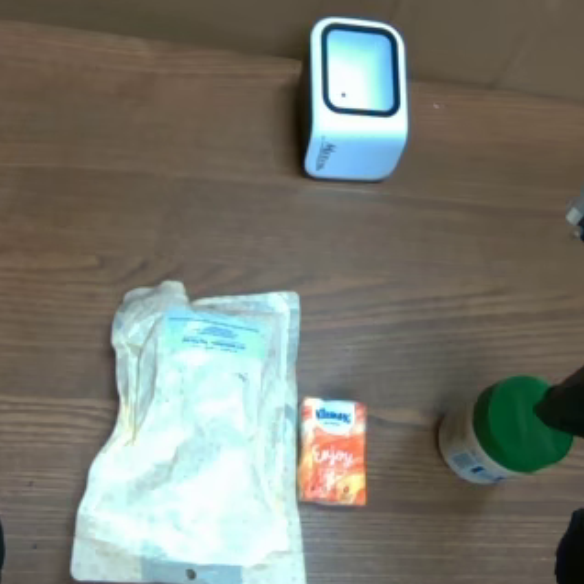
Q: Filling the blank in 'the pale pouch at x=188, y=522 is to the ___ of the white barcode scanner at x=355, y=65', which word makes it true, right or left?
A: left
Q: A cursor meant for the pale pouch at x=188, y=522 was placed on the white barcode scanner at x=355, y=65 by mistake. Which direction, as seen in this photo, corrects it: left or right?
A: left
